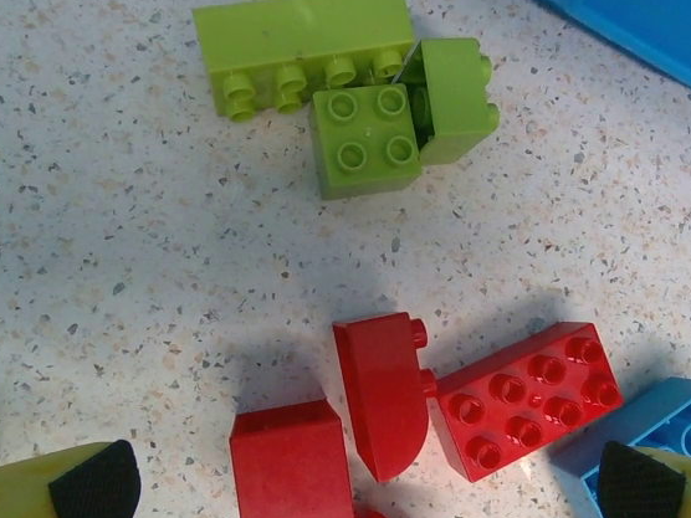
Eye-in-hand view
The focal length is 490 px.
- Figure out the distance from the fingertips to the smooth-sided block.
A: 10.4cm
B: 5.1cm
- B
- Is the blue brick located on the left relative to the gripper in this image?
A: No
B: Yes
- A
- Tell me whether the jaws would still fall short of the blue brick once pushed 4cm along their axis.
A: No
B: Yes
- B
